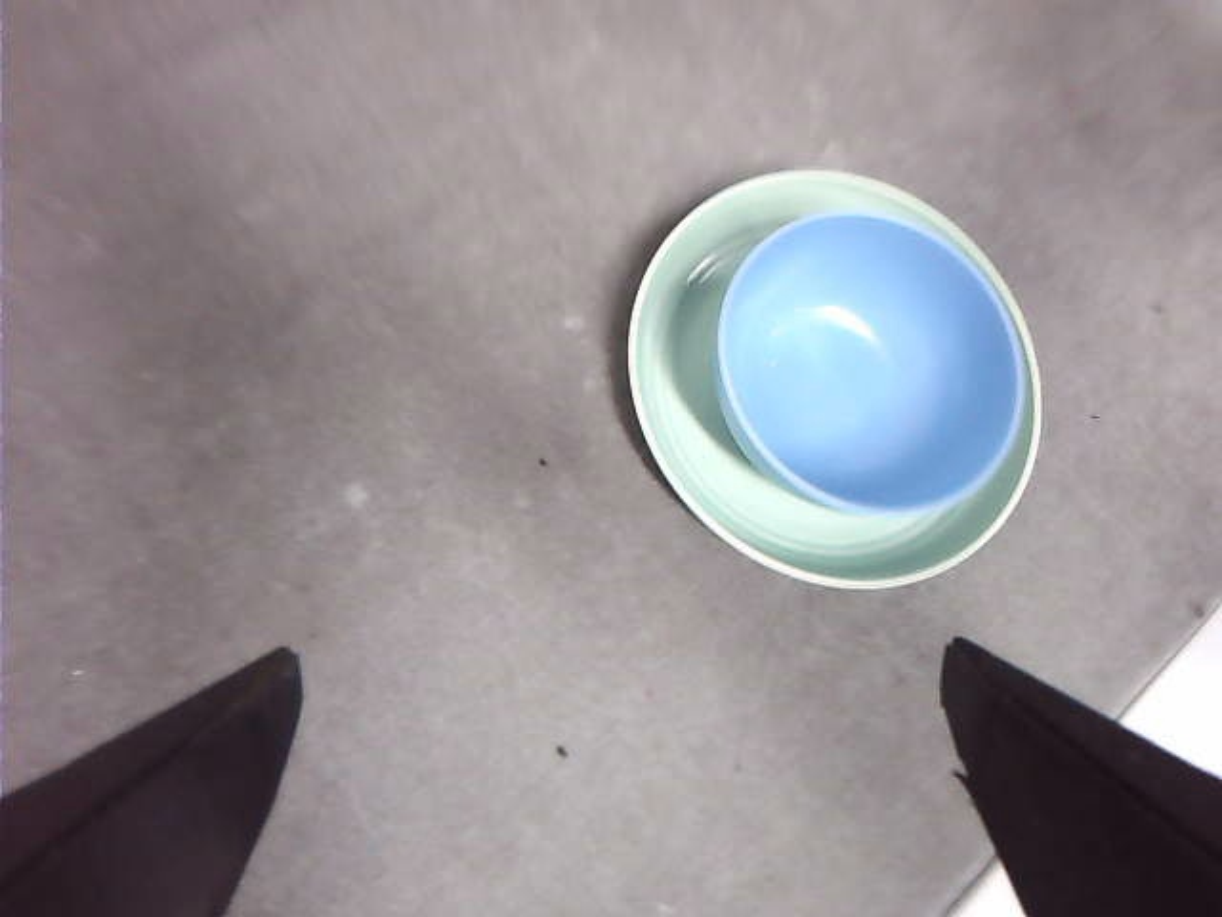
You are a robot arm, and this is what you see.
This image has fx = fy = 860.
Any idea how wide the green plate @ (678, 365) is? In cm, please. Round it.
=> 20 cm
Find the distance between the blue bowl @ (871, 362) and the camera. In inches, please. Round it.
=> 17 in
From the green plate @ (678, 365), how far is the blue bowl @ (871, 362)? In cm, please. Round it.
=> 10 cm
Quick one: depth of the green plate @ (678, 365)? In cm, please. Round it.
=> 41 cm
